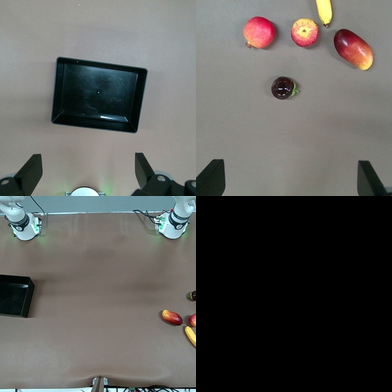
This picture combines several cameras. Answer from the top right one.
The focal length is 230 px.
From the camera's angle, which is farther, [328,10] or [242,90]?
[242,90]

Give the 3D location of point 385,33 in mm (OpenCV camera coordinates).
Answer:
(245, -174, 583)

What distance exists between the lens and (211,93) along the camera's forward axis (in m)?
0.675

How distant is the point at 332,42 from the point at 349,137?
0.277 m

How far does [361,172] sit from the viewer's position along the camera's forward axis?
140 mm

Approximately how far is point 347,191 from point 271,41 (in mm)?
500

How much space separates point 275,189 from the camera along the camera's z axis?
0.719 meters

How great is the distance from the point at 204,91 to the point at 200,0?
0.834ft

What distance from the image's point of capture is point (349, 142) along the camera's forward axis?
0.659 metres

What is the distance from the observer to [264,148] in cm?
69.3

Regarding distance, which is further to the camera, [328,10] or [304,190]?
[304,190]

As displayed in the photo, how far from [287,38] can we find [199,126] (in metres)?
0.377

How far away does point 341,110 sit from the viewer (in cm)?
64.2

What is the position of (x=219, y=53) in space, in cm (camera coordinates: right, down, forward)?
(-21.3, -12.7, 64.7)

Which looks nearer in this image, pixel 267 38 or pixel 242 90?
pixel 267 38

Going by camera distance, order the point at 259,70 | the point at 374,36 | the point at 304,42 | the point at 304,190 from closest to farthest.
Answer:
the point at 304,42, the point at 374,36, the point at 259,70, the point at 304,190

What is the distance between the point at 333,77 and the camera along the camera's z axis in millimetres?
624

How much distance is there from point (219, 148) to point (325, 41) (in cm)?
45.1

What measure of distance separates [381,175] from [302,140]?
0.257 m

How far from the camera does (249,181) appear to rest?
723 mm

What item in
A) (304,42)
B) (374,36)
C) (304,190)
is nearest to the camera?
(304,42)

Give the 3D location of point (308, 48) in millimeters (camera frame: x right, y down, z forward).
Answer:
(41, -137, 615)

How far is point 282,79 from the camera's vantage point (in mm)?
600
